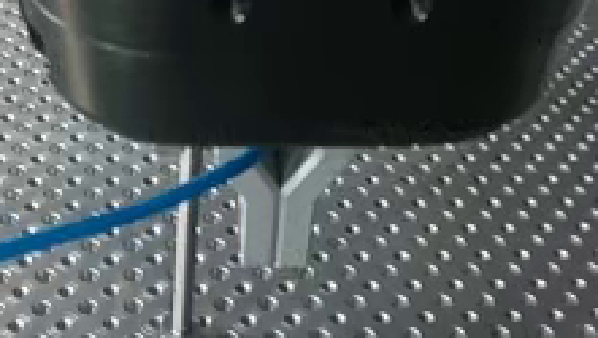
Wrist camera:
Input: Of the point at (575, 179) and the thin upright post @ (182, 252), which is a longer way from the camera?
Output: The point at (575, 179)
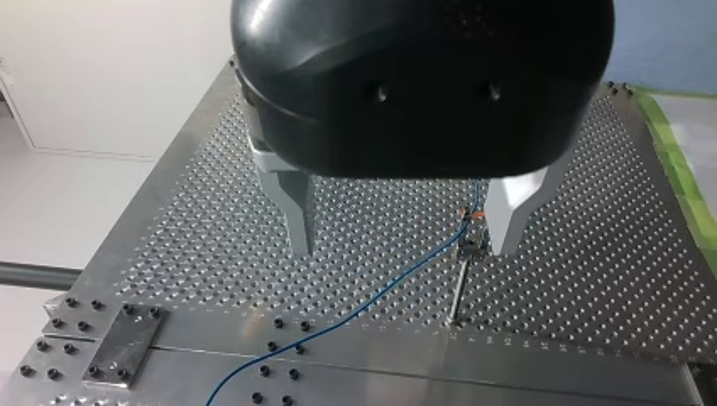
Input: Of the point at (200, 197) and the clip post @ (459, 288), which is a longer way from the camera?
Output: The point at (200, 197)
